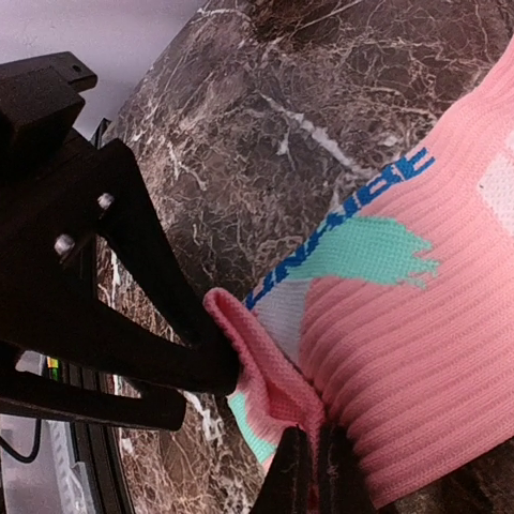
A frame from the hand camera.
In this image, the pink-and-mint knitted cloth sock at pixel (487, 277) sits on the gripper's right.
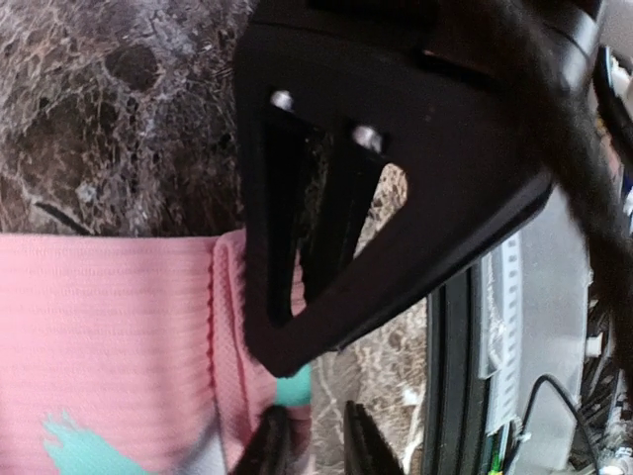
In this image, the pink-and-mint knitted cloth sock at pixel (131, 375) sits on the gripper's left.
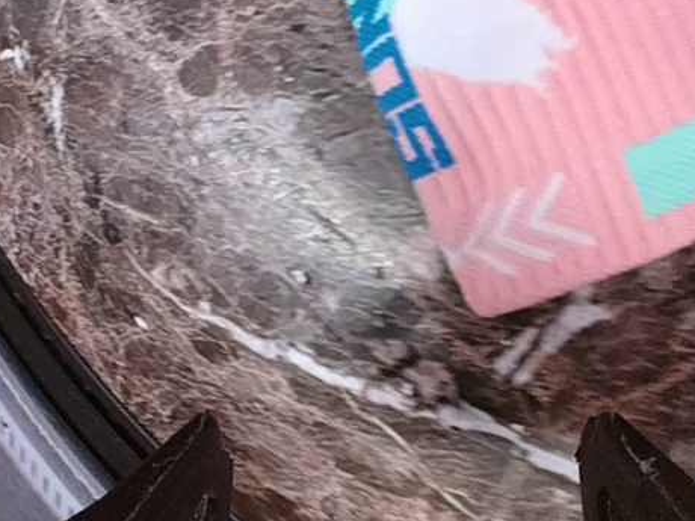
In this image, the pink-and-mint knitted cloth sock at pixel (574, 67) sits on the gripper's right.
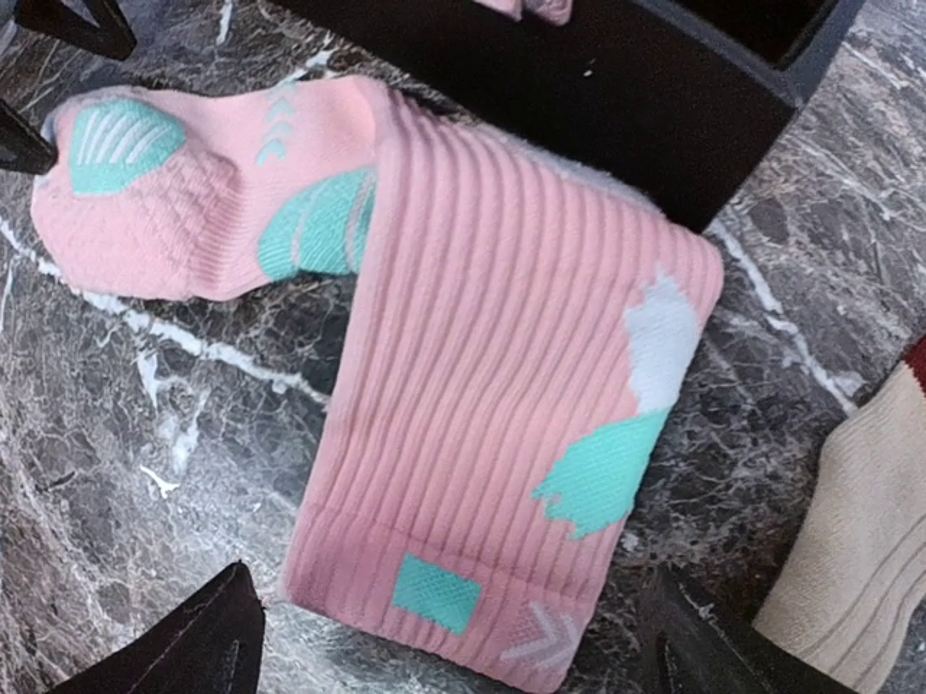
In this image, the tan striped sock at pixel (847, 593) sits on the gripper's right.
